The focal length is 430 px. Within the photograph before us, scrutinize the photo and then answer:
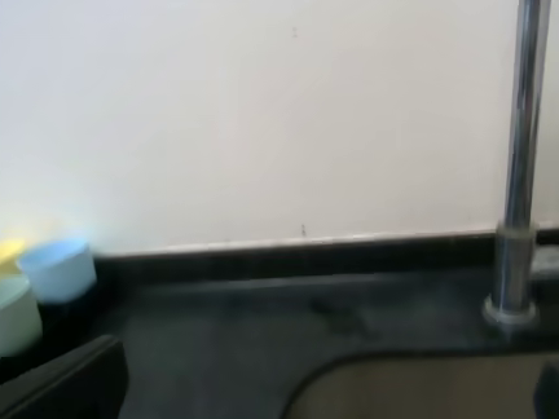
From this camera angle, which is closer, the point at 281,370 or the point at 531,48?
the point at 531,48

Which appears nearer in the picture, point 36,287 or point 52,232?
point 36,287

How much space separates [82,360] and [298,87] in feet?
1.349

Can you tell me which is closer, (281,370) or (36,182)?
(281,370)

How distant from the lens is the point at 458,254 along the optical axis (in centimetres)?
48.2

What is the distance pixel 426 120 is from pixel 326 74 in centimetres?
11.9

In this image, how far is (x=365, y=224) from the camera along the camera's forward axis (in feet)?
1.659

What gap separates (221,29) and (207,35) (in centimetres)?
1.7

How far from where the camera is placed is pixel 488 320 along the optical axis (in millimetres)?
398

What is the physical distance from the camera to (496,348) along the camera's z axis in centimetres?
36.6

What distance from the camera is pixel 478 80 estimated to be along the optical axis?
0.426 m

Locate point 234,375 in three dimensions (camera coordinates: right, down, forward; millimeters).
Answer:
(-41, 157, 402)

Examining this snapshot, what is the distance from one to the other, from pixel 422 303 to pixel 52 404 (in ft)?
1.387

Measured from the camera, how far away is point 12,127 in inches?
21.44

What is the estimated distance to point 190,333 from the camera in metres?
0.478

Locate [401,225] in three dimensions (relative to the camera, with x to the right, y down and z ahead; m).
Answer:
(0.148, 0.019, 0.498)

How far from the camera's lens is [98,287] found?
0.539 m

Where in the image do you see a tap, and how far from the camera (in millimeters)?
(519,166), 353 millimeters
